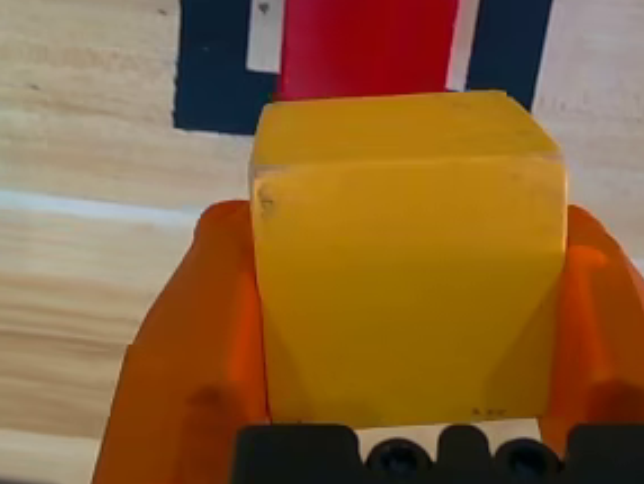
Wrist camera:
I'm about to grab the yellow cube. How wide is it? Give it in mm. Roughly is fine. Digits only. 41
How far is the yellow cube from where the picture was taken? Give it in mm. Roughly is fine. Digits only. 114
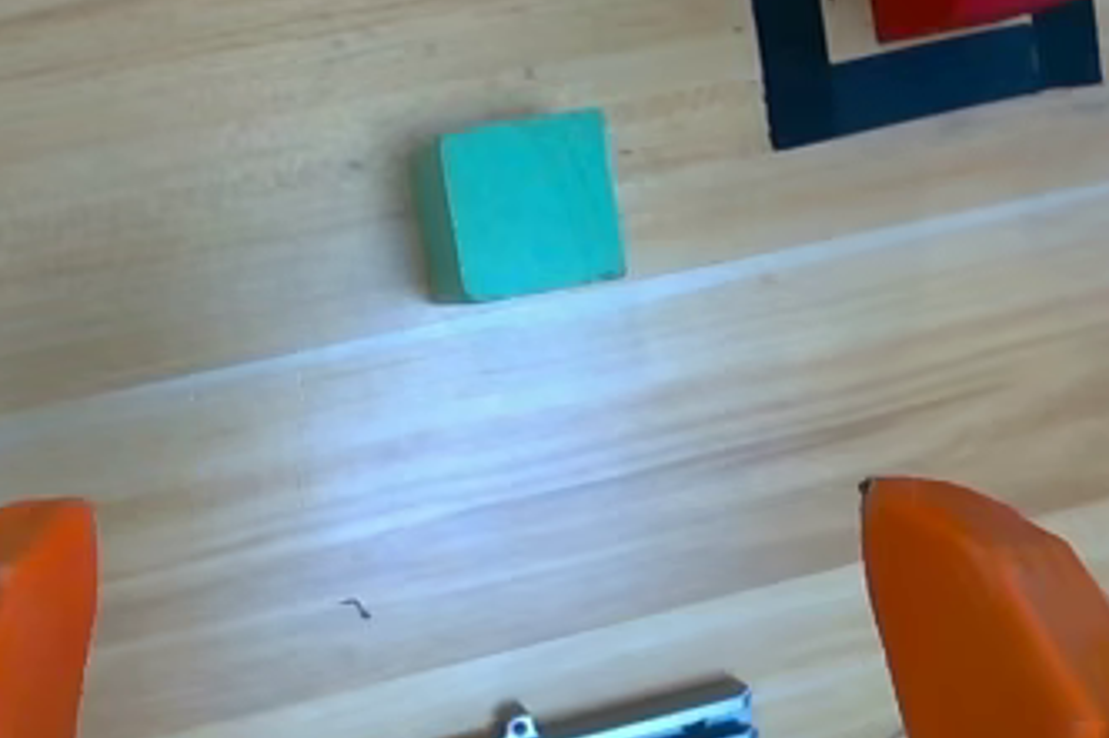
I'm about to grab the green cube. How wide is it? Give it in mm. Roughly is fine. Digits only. 46
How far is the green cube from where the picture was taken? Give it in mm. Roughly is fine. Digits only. 307
